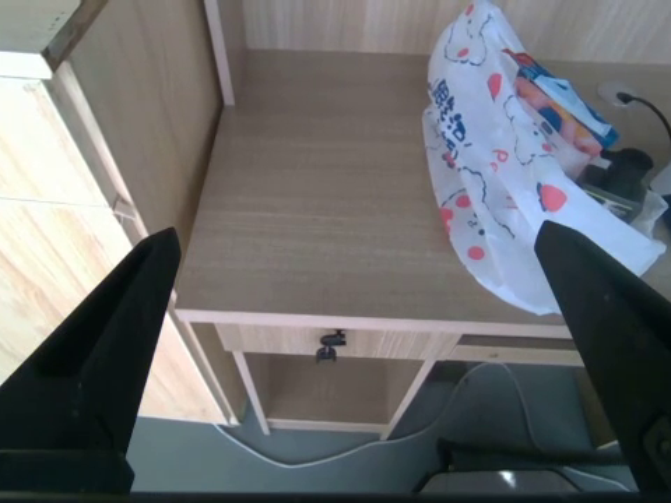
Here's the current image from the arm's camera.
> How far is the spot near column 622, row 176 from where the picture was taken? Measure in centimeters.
The depth is 45.4 cm.
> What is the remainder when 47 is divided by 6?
The remainder is 5.
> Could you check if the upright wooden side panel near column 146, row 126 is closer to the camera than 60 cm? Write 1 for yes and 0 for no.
1
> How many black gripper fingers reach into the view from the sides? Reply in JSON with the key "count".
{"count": 2}
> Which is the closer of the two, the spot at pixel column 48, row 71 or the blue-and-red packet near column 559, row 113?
That would be the spot at pixel column 48, row 71.
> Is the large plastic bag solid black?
No, it isn't.
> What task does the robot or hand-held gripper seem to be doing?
Possibly tidying a desk
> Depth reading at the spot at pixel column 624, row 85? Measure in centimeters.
73.9 cm.
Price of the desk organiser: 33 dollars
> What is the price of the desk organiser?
The desk organiser costs 33 dollars.
